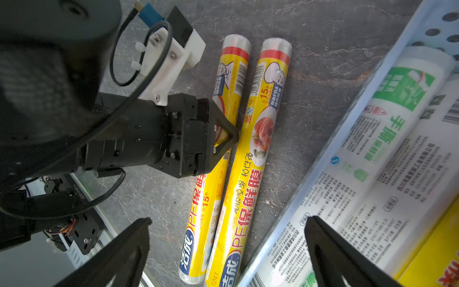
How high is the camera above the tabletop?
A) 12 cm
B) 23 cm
B

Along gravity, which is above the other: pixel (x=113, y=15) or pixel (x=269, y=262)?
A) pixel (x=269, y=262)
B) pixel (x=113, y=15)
B

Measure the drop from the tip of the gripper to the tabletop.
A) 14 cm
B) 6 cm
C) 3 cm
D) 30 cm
A

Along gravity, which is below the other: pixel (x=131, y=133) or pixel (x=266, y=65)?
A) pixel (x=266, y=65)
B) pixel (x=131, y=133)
A

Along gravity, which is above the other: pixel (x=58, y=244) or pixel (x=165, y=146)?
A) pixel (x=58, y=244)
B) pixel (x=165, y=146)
B

